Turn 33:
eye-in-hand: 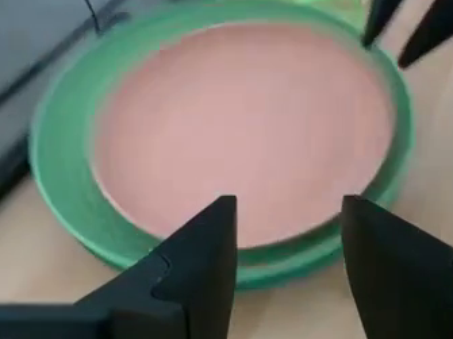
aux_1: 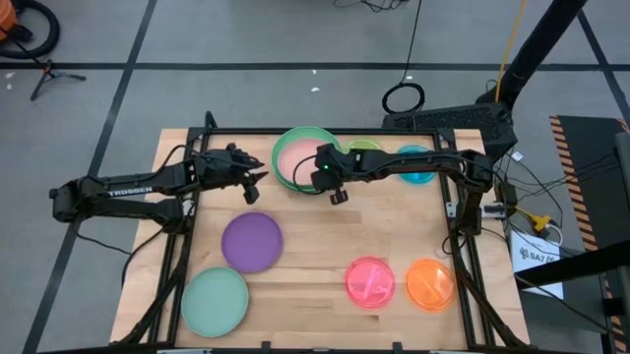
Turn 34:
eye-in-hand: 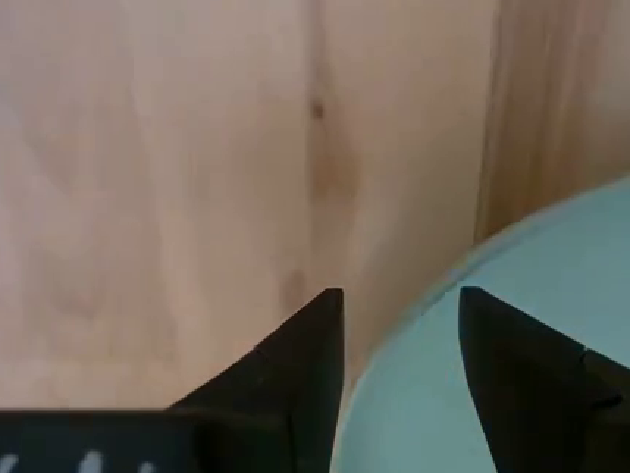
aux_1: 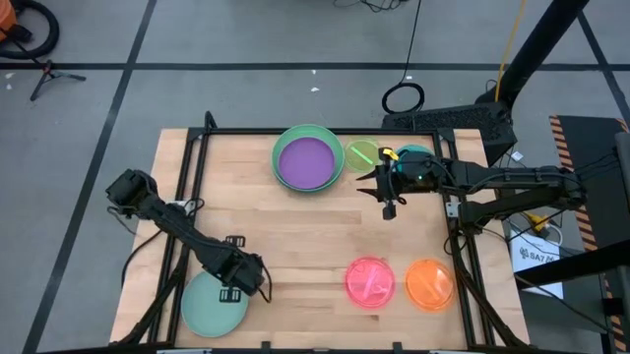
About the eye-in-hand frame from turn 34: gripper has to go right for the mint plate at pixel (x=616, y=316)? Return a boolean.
True
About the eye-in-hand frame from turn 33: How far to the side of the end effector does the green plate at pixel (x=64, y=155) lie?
It comes to 12.7 centimeters to the left.
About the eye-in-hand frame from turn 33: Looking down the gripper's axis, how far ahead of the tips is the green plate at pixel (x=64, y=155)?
Roughly 15.9 centimeters ahead of the tips.
